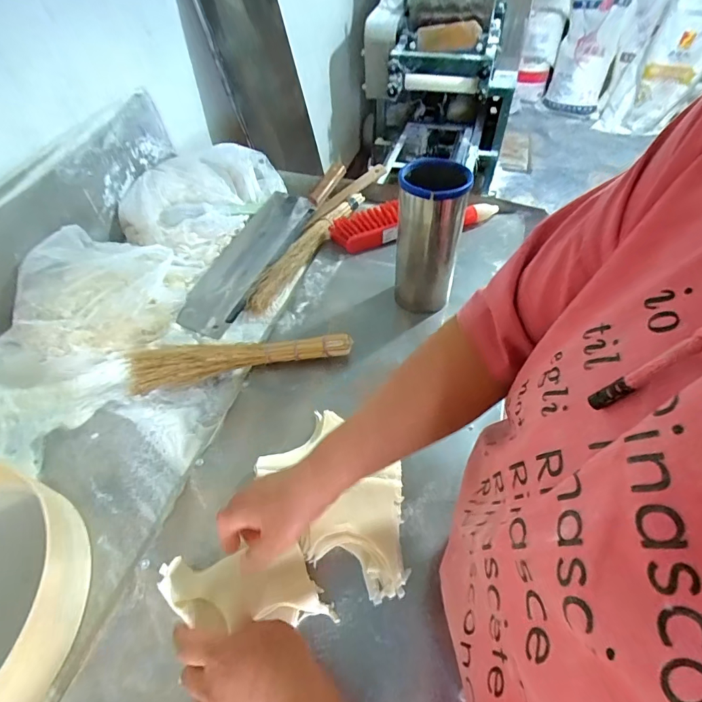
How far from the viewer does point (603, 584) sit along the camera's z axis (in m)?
0.159

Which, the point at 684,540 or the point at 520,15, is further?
the point at 520,15

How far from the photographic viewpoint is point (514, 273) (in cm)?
32.1

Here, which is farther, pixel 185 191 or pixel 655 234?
pixel 185 191

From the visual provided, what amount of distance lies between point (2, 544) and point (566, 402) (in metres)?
0.612

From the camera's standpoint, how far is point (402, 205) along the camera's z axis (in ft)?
1.801

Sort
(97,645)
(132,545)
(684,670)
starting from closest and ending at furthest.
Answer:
(684,670) → (97,645) → (132,545)

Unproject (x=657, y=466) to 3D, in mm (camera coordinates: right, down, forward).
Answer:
(112, 42, 152)

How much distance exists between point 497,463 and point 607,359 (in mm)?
115

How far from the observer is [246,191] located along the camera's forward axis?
0.828 metres

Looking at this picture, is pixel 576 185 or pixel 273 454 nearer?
pixel 273 454

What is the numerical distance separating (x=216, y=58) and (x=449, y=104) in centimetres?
147.4

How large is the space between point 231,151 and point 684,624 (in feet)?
2.955

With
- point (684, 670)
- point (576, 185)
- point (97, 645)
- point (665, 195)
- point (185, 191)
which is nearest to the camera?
point (684, 670)

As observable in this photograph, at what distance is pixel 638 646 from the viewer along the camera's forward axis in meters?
0.145

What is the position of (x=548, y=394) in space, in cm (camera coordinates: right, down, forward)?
(11.1, 2.4, 23.6)

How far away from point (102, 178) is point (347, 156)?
167.4 centimetres

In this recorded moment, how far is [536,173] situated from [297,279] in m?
2.036

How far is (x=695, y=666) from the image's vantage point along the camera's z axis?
5.17 inches

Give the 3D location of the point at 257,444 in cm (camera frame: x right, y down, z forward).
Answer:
(-11.4, 11.4, 50.9)

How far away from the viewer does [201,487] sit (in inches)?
19.12

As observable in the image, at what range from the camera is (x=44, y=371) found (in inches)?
23.95

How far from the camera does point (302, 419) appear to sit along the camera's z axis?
53.3 cm
